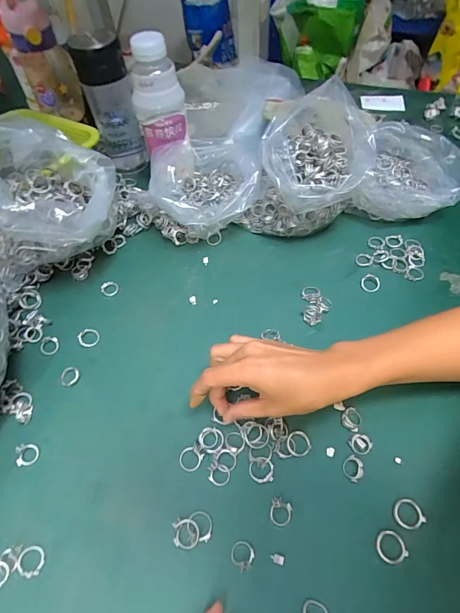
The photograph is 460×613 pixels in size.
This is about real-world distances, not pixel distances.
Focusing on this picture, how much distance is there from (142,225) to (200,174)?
0.359 feet

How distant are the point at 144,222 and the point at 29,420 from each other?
0.960ft

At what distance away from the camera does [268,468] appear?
328mm

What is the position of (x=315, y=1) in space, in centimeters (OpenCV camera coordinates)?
(31.9, -114.6, 136.5)

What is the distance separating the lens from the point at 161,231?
1.663ft

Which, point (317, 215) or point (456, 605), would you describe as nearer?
point (456, 605)

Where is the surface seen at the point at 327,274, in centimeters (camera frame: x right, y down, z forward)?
(12.1, -4.0, 45.3)

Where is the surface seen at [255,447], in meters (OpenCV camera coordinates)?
(0.024, 0.131, 0.339)

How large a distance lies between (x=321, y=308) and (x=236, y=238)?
0.521 ft

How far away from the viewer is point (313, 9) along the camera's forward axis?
1.383m

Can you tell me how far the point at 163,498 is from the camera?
0.320m

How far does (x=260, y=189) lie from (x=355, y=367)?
0.954 ft

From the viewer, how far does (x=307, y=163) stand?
0.449 metres

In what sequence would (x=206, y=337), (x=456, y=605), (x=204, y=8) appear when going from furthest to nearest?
(x=204, y=8) > (x=206, y=337) > (x=456, y=605)

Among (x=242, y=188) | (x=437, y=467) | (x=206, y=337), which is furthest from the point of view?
(x=242, y=188)

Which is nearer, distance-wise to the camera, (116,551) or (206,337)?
(116,551)

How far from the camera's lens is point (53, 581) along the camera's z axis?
290 millimetres

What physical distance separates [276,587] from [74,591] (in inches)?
6.21

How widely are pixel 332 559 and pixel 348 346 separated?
0.169 m

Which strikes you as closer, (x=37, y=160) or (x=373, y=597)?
(x=373, y=597)

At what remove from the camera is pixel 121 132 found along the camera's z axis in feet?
1.789

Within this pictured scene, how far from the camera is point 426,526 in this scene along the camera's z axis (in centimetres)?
29.5

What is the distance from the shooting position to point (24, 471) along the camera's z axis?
33.9 centimetres
